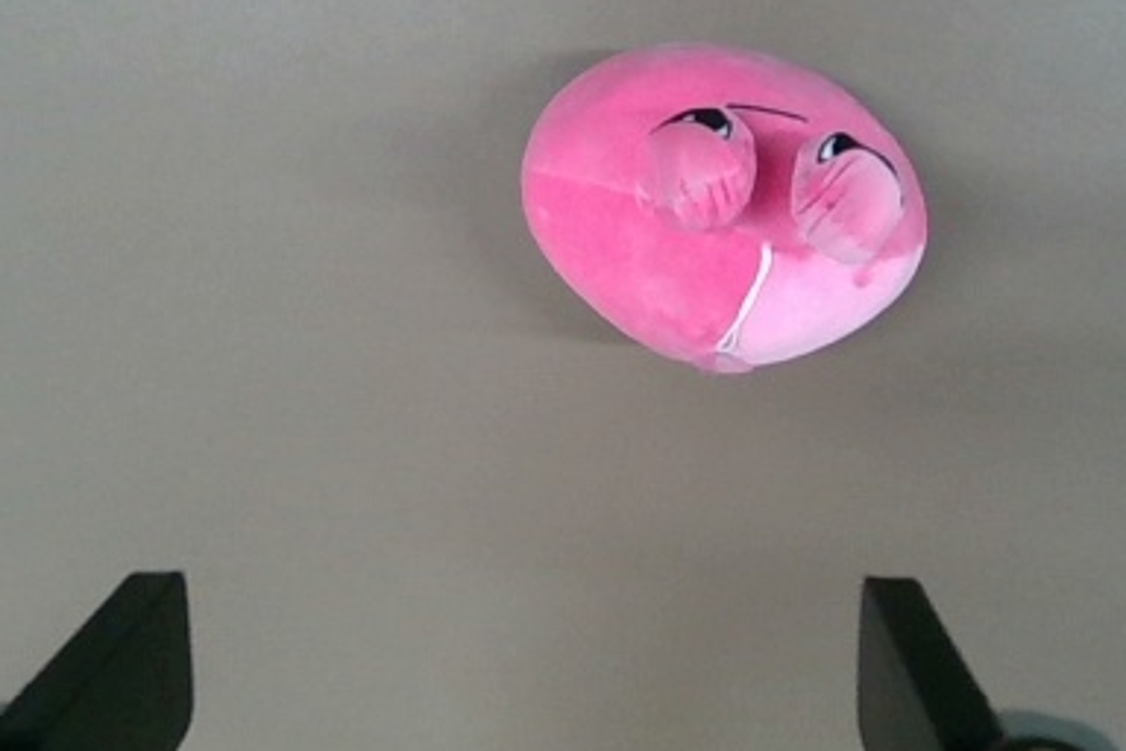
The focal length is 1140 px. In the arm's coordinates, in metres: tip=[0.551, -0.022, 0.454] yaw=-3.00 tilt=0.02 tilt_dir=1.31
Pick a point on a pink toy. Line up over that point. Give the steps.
Pink toy: at (719, 200)
Where the gripper would land: (581, 265)
Gap right in the image ≈ 0.055 m
Gap up in the image ≈ 0.038 m
Image right, in the arm's axes = (cos(yaw), sin(yaw)) = (cos(-3.00), sin(-3.00)) = (-0.990, -0.141)
Image up, in the arm's axes = (-sin(yaw), cos(yaw)) = (0.141, -0.990)
Move = gap right × image right + gap up × image up = 0.055 × (-0.990, -0.141) + 0.038 × (0.141, -0.990) = (-0.049, -0.045) m
New position = tip + move = (0.551, -0.022) + (-0.049, -0.045) = (0.502, -0.067) m
Length of the move = √((-0.049)² + (-0.045)²) = 0.067 m
Lined up before the move (within 0.02 m)? 0.067 ≥ 0.02, so no
